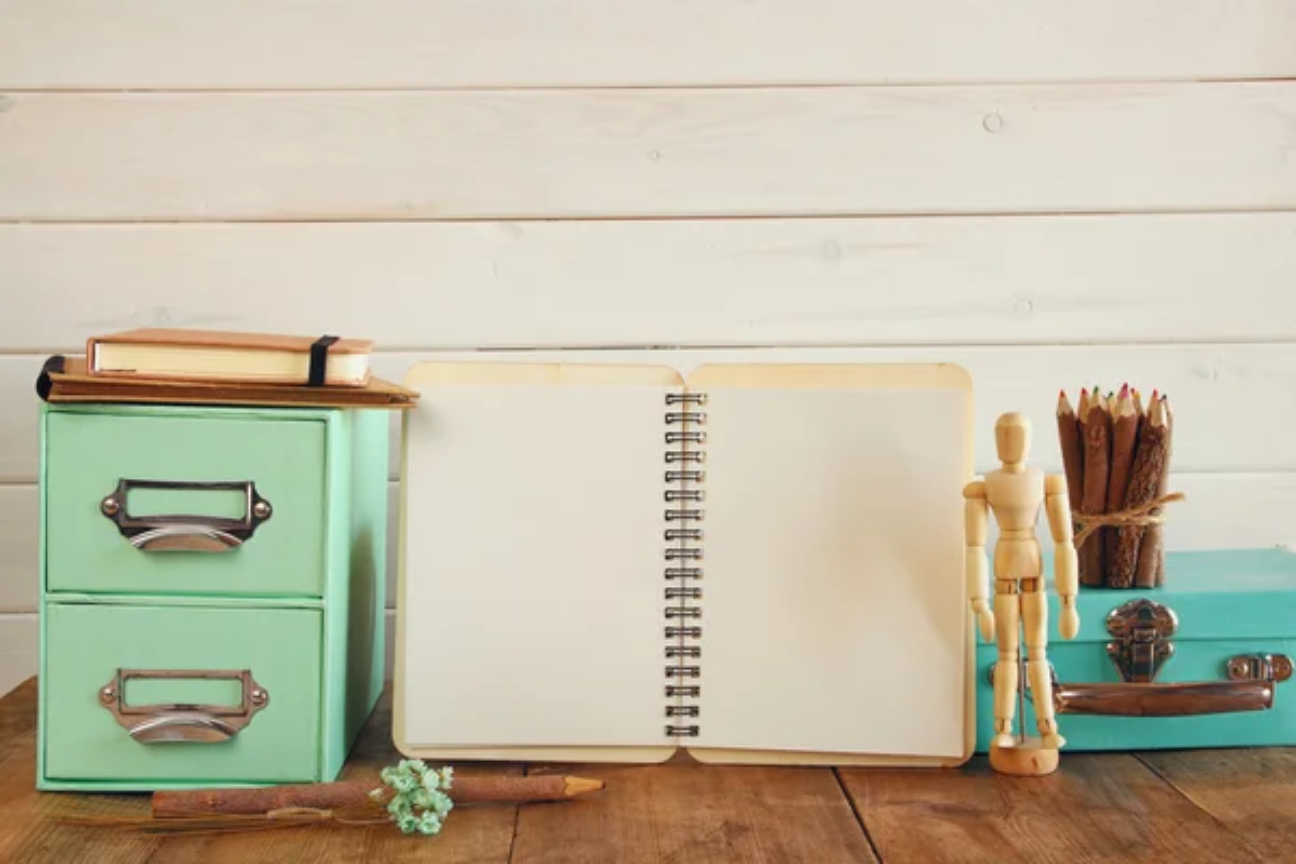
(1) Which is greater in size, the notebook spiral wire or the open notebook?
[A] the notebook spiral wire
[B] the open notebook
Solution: B
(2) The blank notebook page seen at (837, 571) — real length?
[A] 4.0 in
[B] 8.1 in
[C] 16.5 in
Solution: B
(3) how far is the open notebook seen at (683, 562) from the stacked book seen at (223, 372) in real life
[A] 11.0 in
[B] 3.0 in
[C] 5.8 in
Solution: A
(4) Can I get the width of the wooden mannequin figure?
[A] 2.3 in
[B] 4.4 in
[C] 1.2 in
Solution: A
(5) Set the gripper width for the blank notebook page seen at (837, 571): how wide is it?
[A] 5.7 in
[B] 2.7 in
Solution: A
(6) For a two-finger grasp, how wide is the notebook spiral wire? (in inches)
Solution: 0.8 in
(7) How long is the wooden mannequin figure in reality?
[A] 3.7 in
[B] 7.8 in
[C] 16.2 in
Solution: B
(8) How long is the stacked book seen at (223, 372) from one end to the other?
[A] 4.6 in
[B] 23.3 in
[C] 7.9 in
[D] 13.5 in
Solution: C
